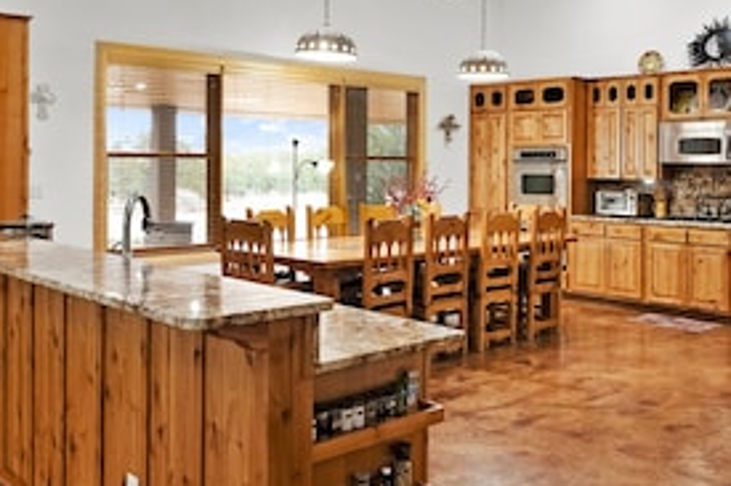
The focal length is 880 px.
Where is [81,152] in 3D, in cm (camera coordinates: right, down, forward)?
(-211, -68, 657)

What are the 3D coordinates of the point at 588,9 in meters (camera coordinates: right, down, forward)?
(2.32, -2.44, 8.95)

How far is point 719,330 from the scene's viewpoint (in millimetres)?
7473

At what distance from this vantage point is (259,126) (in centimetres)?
766

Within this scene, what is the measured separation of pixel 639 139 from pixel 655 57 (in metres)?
0.83

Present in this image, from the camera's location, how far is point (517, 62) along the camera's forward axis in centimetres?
948

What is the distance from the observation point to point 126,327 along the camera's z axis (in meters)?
2.79

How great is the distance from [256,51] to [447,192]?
9.52 ft

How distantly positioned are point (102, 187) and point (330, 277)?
7.03 feet

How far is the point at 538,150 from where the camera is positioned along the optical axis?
355 inches

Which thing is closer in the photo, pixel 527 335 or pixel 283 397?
pixel 283 397

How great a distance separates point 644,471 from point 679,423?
2.78 feet

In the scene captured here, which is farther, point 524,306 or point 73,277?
point 524,306

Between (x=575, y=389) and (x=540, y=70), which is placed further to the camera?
(x=540, y=70)

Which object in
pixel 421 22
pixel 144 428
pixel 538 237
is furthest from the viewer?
pixel 421 22

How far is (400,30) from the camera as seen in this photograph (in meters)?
8.63

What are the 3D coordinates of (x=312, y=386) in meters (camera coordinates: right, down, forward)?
(-0.14, 0.37, 2.37)

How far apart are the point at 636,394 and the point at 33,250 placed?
3.61m

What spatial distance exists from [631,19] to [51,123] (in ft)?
18.4

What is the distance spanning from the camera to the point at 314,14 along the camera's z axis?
788cm

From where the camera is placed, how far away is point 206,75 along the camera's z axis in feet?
23.7

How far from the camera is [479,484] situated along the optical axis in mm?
3950

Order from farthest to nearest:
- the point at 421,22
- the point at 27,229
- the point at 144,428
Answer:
the point at 421,22, the point at 27,229, the point at 144,428
